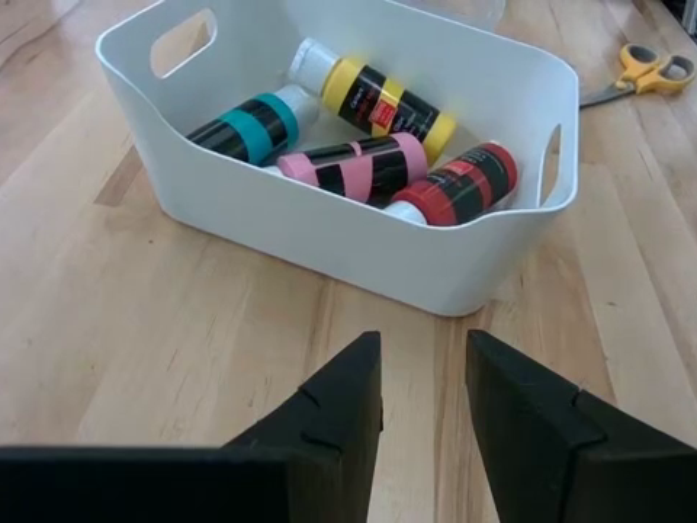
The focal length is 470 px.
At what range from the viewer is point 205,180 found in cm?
20.4

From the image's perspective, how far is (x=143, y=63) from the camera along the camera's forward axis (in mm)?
213

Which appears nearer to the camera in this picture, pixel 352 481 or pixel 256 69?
pixel 352 481

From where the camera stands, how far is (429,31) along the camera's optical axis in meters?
0.254

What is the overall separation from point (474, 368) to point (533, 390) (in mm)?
23

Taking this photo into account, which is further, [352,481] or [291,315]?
[291,315]

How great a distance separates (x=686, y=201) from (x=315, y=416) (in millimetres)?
347

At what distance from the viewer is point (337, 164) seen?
227mm

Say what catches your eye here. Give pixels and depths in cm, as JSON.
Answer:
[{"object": "white bin", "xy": [212, 211], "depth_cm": 22.0}]

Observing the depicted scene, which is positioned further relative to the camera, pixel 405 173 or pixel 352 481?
pixel 405 173

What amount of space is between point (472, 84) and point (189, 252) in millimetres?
178

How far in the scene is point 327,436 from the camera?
0.198 feet

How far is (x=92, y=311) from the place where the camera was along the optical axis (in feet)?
0.669

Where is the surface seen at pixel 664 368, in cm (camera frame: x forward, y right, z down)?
(21.8, 15.5, 5.3)

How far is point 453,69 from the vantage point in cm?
26.1

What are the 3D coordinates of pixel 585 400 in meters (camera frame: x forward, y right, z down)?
(0.069, 0.037, 0.021)

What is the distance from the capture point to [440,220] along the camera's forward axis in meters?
0.218

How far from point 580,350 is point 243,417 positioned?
15.8 cm
